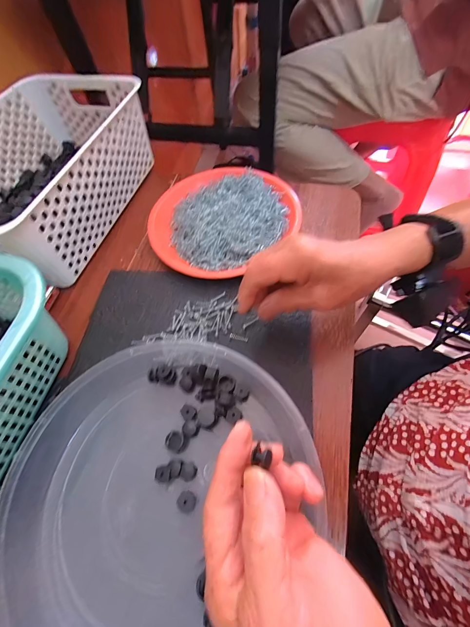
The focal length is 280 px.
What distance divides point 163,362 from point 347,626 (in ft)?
0.730

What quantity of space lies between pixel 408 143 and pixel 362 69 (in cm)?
24.6

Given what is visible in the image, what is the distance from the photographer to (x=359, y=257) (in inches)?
8.79

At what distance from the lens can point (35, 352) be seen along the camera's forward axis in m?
0.254

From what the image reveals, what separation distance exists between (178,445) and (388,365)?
31.3 centimetres

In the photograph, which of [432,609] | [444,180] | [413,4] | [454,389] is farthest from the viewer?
[444,180]

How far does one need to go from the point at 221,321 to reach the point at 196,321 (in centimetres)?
2.8

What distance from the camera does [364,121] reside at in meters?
0.594

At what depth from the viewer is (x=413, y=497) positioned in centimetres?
25.1

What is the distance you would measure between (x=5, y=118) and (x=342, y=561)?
0.627 metres

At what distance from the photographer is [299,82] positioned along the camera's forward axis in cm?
52.9

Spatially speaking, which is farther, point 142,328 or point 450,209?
point 142,328

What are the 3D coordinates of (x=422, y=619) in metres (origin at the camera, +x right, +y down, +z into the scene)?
(0.158, 0.257, 0.239)

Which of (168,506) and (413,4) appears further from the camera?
(413,4)

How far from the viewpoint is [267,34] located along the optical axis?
1.522ft

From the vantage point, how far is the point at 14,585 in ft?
0.620

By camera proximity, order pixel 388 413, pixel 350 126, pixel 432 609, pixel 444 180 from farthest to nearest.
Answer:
pixel 444 180
pixel 350 126
pixel 388 413
pixel 432 609

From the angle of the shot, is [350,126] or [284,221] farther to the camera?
[350,126]

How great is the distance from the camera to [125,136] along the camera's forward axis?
383 millimetres

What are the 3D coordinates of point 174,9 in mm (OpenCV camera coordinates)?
(-192, -960, 899)

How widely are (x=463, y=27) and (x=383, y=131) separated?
0.196 meters

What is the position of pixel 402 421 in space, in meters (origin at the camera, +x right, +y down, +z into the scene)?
(0.181, 0.117, 0.307)

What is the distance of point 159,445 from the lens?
0.256 meters
